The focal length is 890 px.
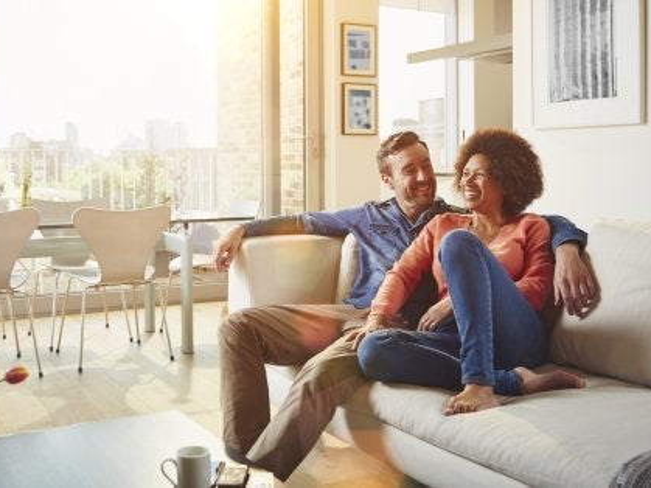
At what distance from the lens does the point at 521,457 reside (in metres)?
1.92

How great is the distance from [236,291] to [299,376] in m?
0.86

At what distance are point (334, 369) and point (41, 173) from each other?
4342 mm

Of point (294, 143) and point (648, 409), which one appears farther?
point (294, 143)

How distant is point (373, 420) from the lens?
2429mm

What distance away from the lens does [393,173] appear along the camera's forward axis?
3.04m

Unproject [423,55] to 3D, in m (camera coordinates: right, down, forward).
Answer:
(0.70, -1.36, 6.43)

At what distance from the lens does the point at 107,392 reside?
153 inches

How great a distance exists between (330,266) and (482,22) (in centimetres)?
531

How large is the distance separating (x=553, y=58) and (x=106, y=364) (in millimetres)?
2799

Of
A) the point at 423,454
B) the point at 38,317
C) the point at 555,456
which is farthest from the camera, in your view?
the point at 38,317

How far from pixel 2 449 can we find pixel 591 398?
140 centimetres

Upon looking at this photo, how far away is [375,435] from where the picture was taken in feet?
7.93

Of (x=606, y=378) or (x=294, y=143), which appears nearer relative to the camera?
(x=606, y=378)

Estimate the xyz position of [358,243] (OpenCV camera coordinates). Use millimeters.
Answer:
(115, -3, 3160)

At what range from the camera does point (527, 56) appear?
4906 millimetres

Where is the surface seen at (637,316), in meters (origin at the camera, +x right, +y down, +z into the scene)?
(0.81, 0.19, 2.36)

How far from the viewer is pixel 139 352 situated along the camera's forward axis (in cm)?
476

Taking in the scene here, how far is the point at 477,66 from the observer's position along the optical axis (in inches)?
313

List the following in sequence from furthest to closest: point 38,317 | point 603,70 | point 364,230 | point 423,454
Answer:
1. point 38,317
2. point 603,70
3. point 364,230
4. point 423,454

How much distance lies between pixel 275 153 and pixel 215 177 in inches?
21.3

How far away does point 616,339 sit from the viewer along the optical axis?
7.84 ft

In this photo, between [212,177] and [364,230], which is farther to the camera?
[212,177]
